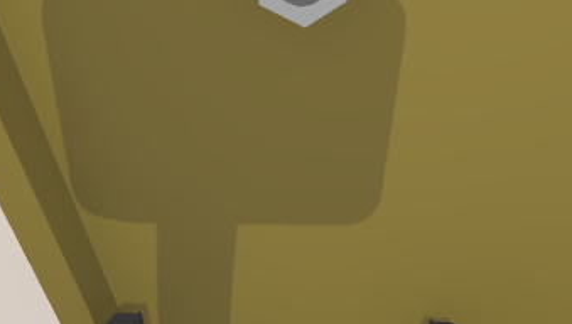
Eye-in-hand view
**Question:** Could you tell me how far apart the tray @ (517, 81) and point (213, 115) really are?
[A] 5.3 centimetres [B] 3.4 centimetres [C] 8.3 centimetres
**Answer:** A

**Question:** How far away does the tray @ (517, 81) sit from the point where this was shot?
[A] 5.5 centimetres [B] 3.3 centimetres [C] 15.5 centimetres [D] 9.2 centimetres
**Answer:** D

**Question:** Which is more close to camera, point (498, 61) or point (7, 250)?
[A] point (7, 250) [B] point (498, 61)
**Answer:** B

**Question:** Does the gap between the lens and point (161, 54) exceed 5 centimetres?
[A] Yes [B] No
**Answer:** A

